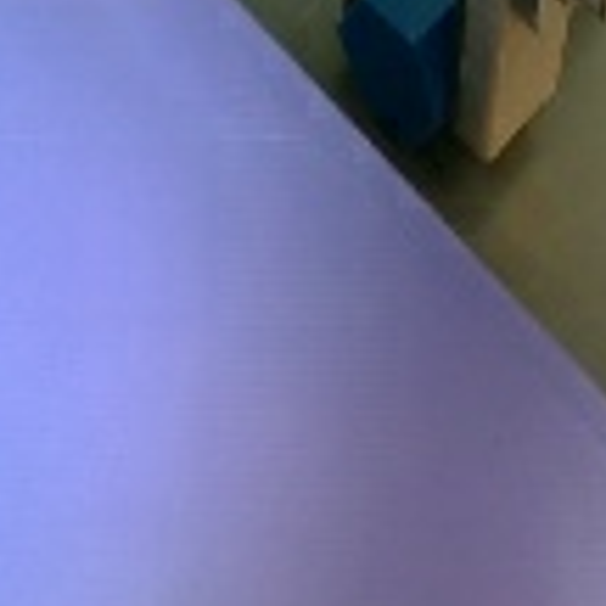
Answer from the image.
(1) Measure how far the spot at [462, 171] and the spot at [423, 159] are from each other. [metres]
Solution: 0.007 metres
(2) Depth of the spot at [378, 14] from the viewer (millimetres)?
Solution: 142 millimetres
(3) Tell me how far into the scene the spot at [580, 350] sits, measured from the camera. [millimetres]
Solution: 132 millimetres
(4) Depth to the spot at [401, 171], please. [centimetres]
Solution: 14.7 centimetres
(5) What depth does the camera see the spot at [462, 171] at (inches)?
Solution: 5.8 inches
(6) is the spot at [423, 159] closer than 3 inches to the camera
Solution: no
